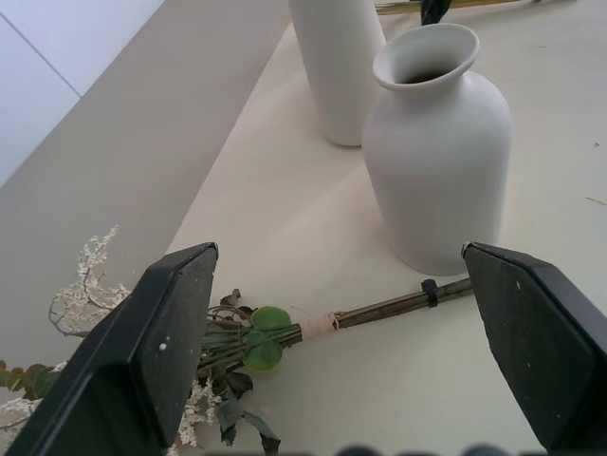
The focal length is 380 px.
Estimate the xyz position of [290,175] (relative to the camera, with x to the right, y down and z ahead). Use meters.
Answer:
(-0.012, -0.053, 0.362)

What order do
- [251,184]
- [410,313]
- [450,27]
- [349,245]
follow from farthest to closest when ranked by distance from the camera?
[251,184], [349,245], [410,313], [450,27]

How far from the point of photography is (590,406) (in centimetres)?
6.2

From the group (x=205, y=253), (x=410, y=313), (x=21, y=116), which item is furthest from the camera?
(x=21, y=116)

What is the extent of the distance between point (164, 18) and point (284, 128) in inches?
21.64

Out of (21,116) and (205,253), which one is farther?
(21,116)

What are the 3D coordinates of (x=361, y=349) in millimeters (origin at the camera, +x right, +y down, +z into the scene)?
(38, 77, 243)

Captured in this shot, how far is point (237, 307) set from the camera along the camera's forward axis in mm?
296

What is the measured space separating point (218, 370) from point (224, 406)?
21 millimetres

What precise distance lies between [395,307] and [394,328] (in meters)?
0.013

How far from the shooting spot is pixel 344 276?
0.908 ft

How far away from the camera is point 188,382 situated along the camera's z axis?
0.260ft

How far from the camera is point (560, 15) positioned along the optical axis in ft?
1.158

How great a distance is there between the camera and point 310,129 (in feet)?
1.279

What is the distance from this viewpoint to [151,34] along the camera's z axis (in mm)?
734

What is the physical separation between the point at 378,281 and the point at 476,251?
172 millimetres

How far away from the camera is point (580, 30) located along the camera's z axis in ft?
1.088

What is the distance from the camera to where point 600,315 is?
64 millimetres

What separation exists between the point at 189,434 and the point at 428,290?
6.99 inches

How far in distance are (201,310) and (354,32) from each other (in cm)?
25.1

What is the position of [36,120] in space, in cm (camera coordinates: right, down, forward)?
(-44.1, -18.2, 60.9)

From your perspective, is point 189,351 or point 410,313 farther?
point 410,313
